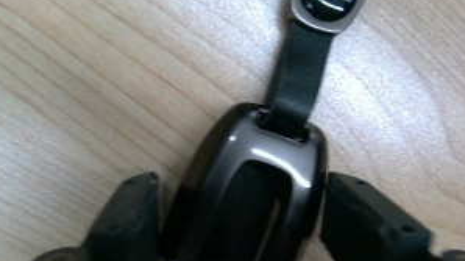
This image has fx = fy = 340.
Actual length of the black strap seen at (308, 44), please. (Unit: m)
Roughly 0.030m.
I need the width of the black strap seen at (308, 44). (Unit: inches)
Roughly 0.5in.
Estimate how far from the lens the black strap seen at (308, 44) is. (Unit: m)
Roughly 0.092m.
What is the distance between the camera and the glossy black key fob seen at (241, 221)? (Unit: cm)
Roughly 9.5cm.
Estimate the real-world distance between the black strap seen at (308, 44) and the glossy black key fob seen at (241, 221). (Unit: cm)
Roughly 5.2cm.
